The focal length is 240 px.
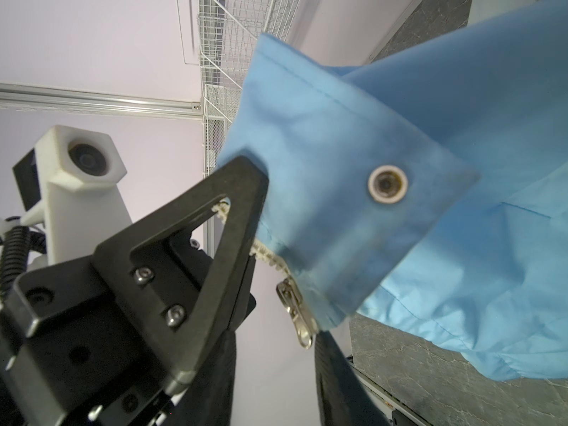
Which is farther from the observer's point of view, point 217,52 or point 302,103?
point 217,52

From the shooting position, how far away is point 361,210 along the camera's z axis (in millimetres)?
81

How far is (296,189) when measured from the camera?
8.9 centimetres

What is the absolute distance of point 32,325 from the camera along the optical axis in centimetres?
7.6

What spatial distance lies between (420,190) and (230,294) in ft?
0.251

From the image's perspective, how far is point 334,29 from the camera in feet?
1.676

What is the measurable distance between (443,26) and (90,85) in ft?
2.549

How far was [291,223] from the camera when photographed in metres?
0.093

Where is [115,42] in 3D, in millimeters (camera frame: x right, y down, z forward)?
(-351, -334, 475)

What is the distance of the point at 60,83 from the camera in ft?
1.863

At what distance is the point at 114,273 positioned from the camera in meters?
0.097

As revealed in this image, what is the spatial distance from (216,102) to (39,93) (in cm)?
45.4

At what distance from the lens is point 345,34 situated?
0.525 metres

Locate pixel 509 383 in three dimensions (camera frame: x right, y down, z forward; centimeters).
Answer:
(29.6, 21.0, 33.1)

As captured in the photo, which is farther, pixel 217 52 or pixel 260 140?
pixel 217 52

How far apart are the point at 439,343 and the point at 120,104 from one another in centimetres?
81.2

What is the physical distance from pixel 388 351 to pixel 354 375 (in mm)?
573

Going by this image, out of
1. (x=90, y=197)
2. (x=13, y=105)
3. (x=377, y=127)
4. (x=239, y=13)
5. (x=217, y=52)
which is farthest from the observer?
(x=13, y=105)

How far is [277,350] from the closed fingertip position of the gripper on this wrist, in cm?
63.7

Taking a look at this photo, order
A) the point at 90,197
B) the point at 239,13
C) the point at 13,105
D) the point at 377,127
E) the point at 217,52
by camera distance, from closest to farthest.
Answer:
the point at 377,127 → the point at 90,197 → the point at 239,13 → the point at 217,52 → the point at 13,105

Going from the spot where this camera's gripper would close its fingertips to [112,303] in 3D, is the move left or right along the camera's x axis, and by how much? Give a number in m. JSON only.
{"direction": "left", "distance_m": 0.068}

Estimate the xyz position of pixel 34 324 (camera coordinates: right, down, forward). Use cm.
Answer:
(-8.1, 3.4, 7.6)

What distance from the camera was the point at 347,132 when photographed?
0.079 metres

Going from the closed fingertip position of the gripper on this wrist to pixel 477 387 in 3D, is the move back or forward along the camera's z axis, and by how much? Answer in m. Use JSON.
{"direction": "forward", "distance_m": 0.274}

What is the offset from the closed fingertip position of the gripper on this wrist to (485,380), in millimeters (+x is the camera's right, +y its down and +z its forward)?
(291, 176, 262)

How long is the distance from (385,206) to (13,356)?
0.430ft
